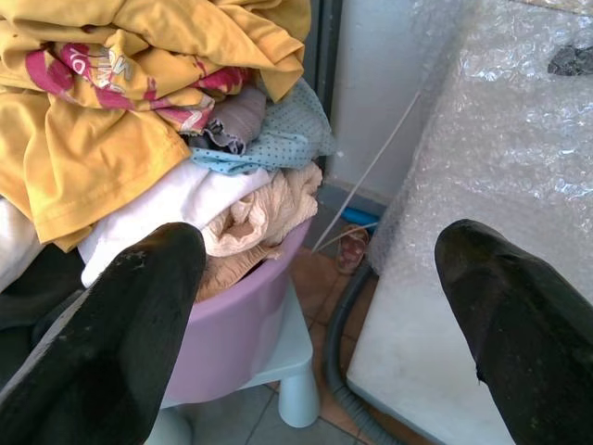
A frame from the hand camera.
(1) camera distance: point [372, 110] less than point [311, 214]?
(A) No
(B) Yes
Solution: A
(2) camera distance: point [485, 233] less than point [258, 19]?
(A) Yes
(B) No
Solution: A
(3) need distance point [517, 91] to point [544, 50]
(A) 0.027 meters
(B) 0.116 meters
(C) 0.056 meters
Solution: A
(4) Measure the straight-line distance from point [311, 214] to point [485, 233].
(A) 0.070 meters
(B) 0.137 meters
(C) 0.525 meters
(D) 0.268 meters
Solution: D
(5) What's the camera depth reading for point [517, 91]?
(A) 0.250 meters
(B) 0.545 meters
Solution: A
(6) Let me know the depth of point [544, 50].
(A) 0.112 meters
(B) 0.232 meters
(C) 0.054 meters
Solution: B
